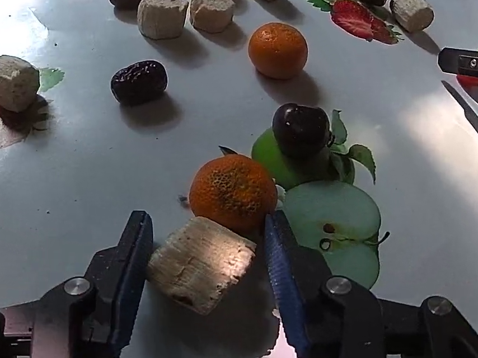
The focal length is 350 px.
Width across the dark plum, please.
2.7 cm
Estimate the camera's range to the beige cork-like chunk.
10.0 cm
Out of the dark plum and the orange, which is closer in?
the orange
